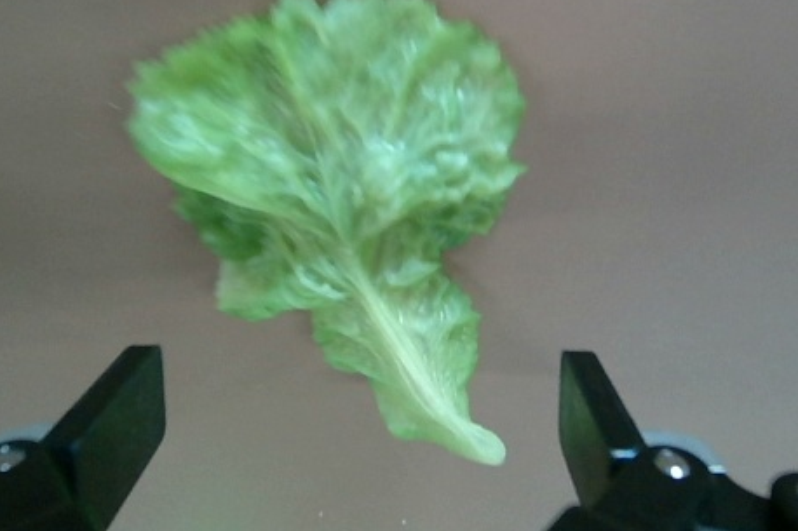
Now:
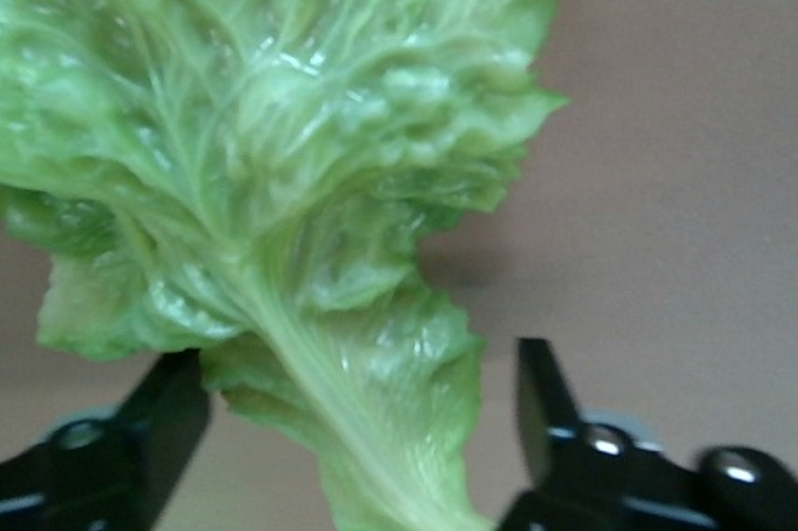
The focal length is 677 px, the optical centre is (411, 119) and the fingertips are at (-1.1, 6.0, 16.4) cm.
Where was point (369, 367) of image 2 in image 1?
[414, 325]
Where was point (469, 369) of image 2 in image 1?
[472, 332]
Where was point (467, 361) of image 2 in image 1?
[471, 326]
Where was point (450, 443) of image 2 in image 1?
[460, 378]
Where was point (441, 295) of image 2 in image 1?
[454, 286]
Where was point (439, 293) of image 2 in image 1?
[453, 285]
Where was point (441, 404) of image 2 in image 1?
[455, 353]
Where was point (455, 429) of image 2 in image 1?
[463, 370]
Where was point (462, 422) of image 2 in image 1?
[467, 366]
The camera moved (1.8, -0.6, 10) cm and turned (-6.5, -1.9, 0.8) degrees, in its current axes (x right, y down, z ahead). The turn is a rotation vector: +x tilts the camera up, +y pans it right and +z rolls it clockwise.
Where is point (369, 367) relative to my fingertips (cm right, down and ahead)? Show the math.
In image 1: (414, 325)
Lens distortion: small
Without the rotation = (414, 325) rotated by (6.5, 1.9, -0.8) degrees = (438, 243)
Disparity in y = 243 − 367 = -124 px
Pixels from centre = 243 − 119 = 124 px
Depth = (focal length × move down − pixels from centre × move ahead) / disparity = (677 × (-0.6) − 124 × 10) / (-124) = (-406.2 − 1240) / (-124) = -1646.2 / (-124) = 13.3 cm
Right of the camera = (x − centre x) × depth / focal length = (369 − 411) × 13.3 / 677 = -0.8 cm
Down from the camera = (y − centre y) × depth / focal length = (367 − 119) × 13.3 / 677 = 4.9 cm
From the fingertips = (right, down, depth) − fingertips = (-0.8, 4.9, 13.3) − (-1.1, 6.0, 16.4) = (0.3, -1.1, -3.1) cm
Would the fingertips close on that exact spot? maybe
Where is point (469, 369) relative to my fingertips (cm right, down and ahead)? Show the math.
In image 1: (472, 332)
Lens distortion: small
Without the rotation = (472, 332) rotated by (6.5, 1.9, -0.8) degrees = (495, 250)
Disparity in y = 250 − 369 = -119 px
Pixels from centre = 250 − 119 = 131 px
Depth = (focal length × move down − pixels from centre × move ahead) / disparity = (677 × (-0.6) − 131 × 10) / (-119) = (-406.2 − 1310) / (-119) = -1716.2 / (-119) = 14.4 cm
Right of the camera = (x − centre x) × depth / focal length = (469 − 411) × 14.4 / 677 = 1.2 cm
Down from the camera = (y − centre y) × depth / focal length = (369 − 119) × 14.4 / 677 = 5.3 cm
From the fingertips = (right, down, depth) − fingertips = (1.2, 5.3, 14.4) − (-1.1, 6.0, 16.4) = (2.3, -0.7, -2.0) cm
Would the fingertips close on that exact spot? maybe
